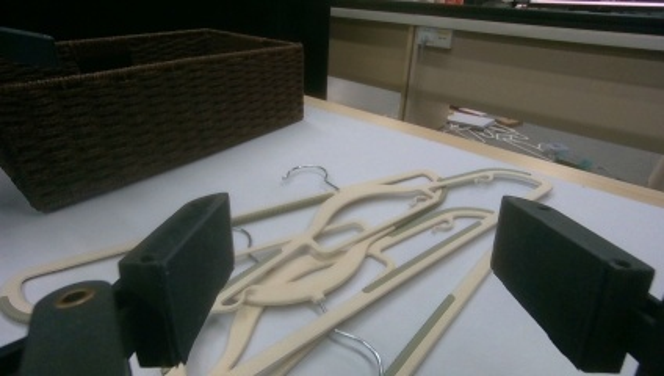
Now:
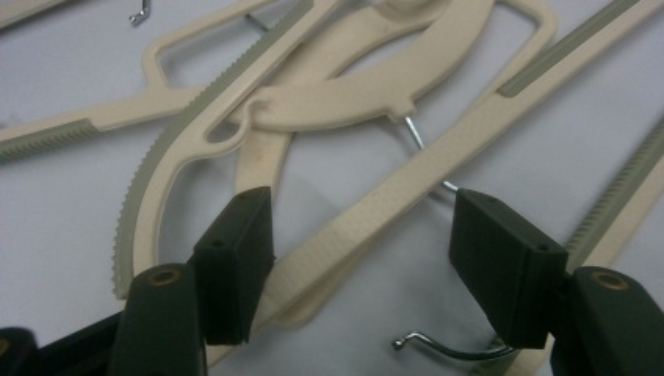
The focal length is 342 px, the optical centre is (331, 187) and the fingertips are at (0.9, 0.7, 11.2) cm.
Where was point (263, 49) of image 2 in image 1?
[254, 269]
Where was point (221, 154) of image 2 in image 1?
[226, 313]
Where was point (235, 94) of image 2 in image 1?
[238, 286]
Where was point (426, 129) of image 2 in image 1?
[329, 307]
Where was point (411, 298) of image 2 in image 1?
out of view
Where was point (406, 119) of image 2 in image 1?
[320, 303]
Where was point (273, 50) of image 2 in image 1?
[259, 270]
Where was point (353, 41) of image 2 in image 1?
[298, 268]
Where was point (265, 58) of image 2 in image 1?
[255, 272]
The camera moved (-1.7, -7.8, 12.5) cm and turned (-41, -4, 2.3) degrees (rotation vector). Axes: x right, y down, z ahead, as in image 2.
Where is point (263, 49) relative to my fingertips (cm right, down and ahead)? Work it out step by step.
Same point in image 1: (254, 269)
Lens distortion: small
Without the rotation = (254, 269) rotated by (41, 4, -2.3) degrees = (272, 12)
Parallax in y = 12 - 49 = -37 px
Pixels from centre = 12 - 187 = -175 px
Depth = (focal length * move down - pixels from centre * move ahead) / parallax = (342 * (-7.8) - (-175) * 12.5) / (-37) = (-2667.6 - (-2187.5)) / (-37) = -480.1 / (-37) = 13.0 cm
Right of the camera = (x - centre x) * depth / focal length = (263 - 331) * 13.0 / 342 = -2.6 cm
Down from the camera = (y - centre y) * depth / focal length = (49 - 187) * 13.0 / 342 = -5.2 cm
From the fingertips = (right, down, depth) - fingertips = (-2.6, -5.2, 13.0) - (0.9, 0.7, 11.2) = (-3.5, -5.9, 1.8) cm
Is that point where the fingertips would close? no
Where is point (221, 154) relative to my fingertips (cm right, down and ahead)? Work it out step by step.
Same point in image 1: (226, 313)
Lens distortion: small
Without the rotation = (226, 313) rotated by (41, 4, -2.3) degrees = (252, 61)
Parallax in y = 61 - 154 = -93 px
Pixels from centre = 61 - 187 = -126 px
Depth = (focal length * move down - pixels from centre * move ahead) / parallax = (342 * (-7.8) - (-126) * 12.5) / (-93) = (-2667.6 - (-1575)) / (-93) = -1092.6 / (-93) = 11.7 cm
Right of the camera = (x - centre x) * depth / focal length = (221 - 331) * 11.7 / 342 = -3.8 cm
Down from the camera = (y - centre y) * depth / focal length = (154 - 187) * 11.7 / 342 = -1.1 cm
From the fingertips = (right, down, depth) - fingertips = (-3.8, -1.1, 11.7) - (0.9, 0.7, 11.2) = (-4.7, -1.8, 0.5) cm
Is that point where the fingertips would close? maybe
